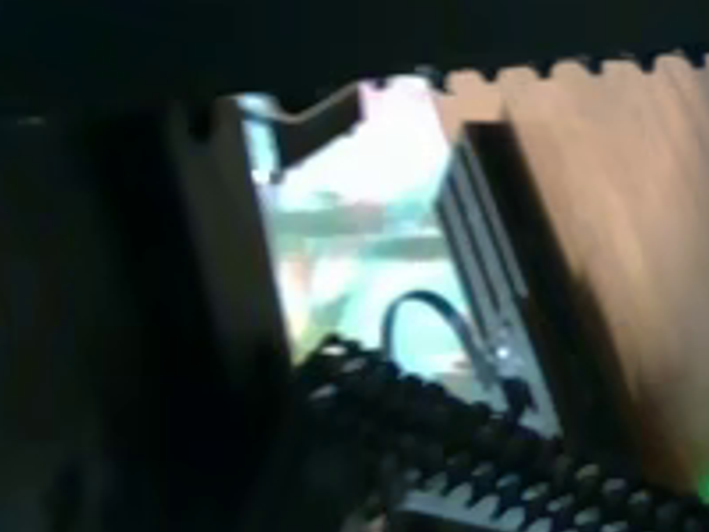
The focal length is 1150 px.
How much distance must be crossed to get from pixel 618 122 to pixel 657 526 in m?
0.316

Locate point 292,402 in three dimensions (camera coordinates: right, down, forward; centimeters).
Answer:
(-0.8, 1.9, 16.7)

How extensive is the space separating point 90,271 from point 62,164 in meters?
0.012

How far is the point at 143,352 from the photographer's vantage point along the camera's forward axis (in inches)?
5.34

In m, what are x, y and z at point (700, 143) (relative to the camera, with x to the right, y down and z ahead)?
(0.119, -0.043, 0.384)

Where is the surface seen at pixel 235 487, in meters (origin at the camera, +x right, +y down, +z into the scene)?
(-0.014, 0.028, 0.155)

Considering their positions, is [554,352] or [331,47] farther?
[554,352]

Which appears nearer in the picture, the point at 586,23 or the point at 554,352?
the point at 586,23

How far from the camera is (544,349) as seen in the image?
45.9cm

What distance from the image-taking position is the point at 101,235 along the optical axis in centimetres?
12.5

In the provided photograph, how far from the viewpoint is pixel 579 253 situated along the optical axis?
477 mm

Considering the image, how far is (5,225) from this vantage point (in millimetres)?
107

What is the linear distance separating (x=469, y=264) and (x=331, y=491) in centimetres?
38.7

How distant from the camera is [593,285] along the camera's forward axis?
1.532ft

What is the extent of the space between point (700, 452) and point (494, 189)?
17.1cm

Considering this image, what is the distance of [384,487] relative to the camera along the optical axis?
0.512ft

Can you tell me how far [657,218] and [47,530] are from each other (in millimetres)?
330

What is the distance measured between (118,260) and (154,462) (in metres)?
0.024

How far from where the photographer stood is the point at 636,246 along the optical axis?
0.429m

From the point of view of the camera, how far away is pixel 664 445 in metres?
0.415
